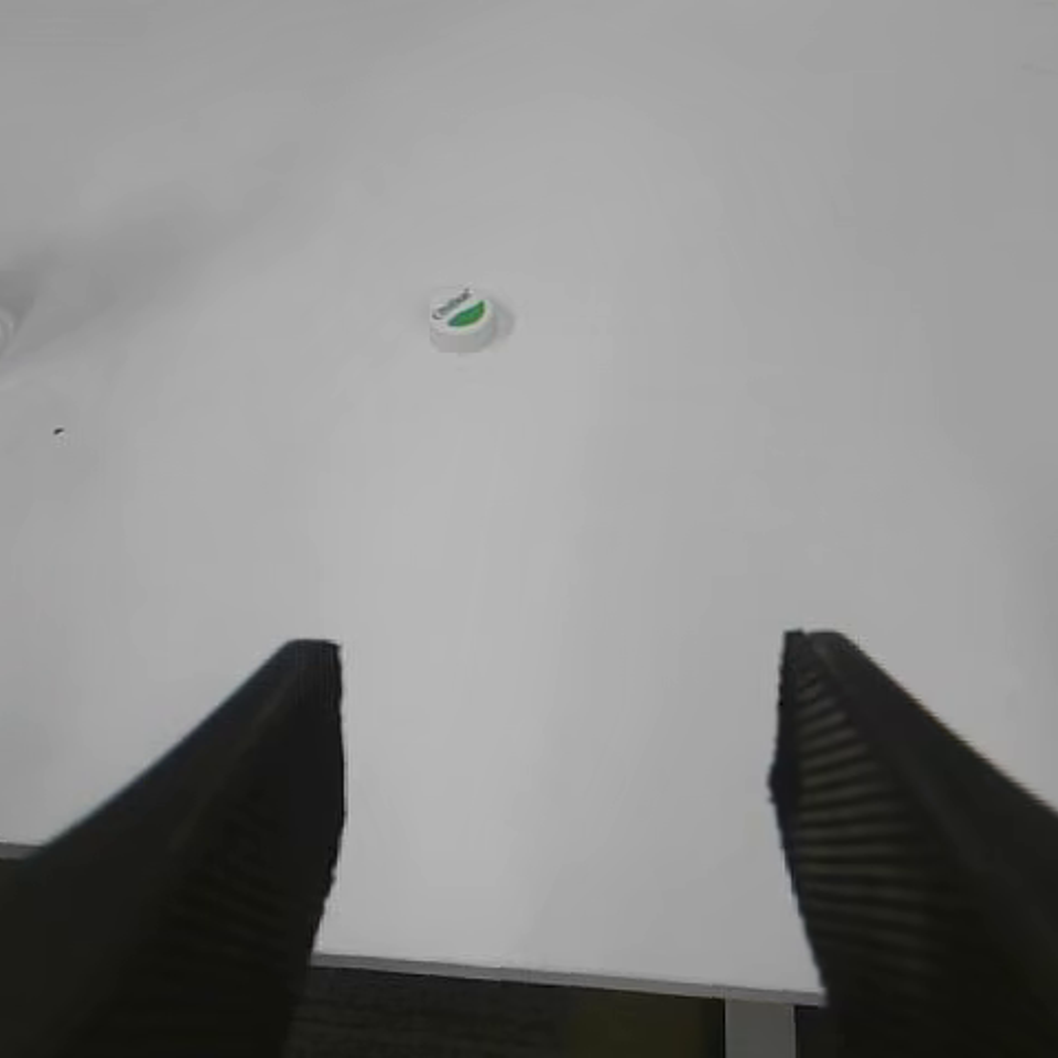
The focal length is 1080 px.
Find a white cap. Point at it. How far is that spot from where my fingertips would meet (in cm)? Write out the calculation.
Where the fingertips would meet: pixel (566, 715), depth ~ 12.1 cm
White cap: pixel (461, 314), depth ~ 48.0 cm
Ahead = object depth - fingertip depth = 48.0 - 12.1 = 35.9 cm
Right of the fingertips ~ -5.0 cm
Down from the fingertips ~ -10.3 cm
Straight-line distance = sqrt(ahead**2 + right**2 + down**2) = sqrt(35.9**2 + (-5.0)**2 + (-10.3)**2) = 37.7 cm
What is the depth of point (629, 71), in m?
0.615
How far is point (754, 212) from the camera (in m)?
0.547
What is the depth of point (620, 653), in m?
0.393
